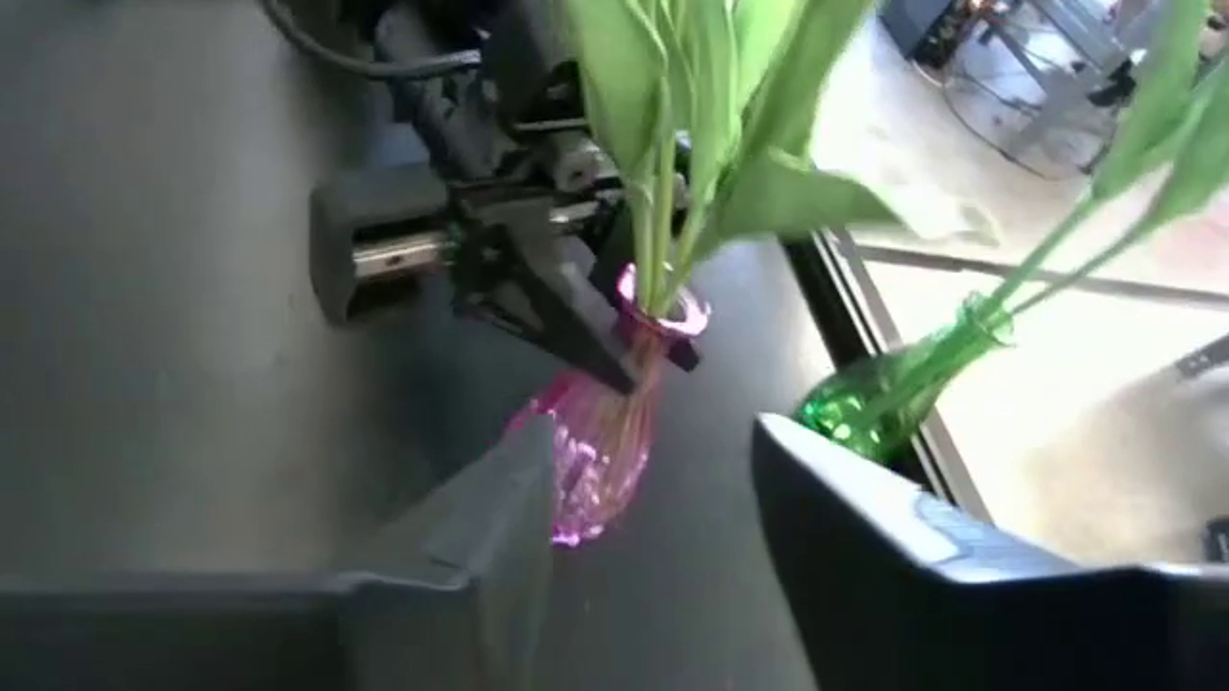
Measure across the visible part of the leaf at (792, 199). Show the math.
Physical size ≈ 2.4 cm
Endpoints: (784, 152), (799, 235)
Size in the image = √((799 - 784)² + (235 - 152)²) = 84 px
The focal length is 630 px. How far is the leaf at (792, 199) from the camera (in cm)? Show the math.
Distance = focal length · physical size / size in the image = 630 · 2.4 / 84 = 18.0 cm
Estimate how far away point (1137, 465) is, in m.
1.85
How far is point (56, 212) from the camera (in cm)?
31.4
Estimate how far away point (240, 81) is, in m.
0.41
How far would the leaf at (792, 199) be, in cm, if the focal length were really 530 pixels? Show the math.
Distance = focal length · physical size / size in the image = 530 · 2.4 / 84 = 15.1 cm
